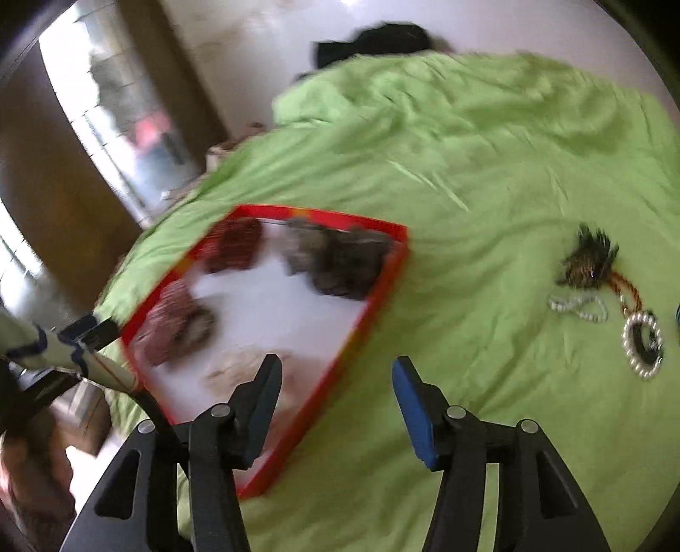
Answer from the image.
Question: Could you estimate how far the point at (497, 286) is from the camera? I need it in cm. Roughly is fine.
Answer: 19cm.

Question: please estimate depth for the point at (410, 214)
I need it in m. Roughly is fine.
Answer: 0.28m.

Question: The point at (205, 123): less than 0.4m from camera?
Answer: No.

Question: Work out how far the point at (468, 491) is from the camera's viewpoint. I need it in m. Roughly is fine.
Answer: 0.04m.

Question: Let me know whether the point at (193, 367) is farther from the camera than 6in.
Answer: Yes.

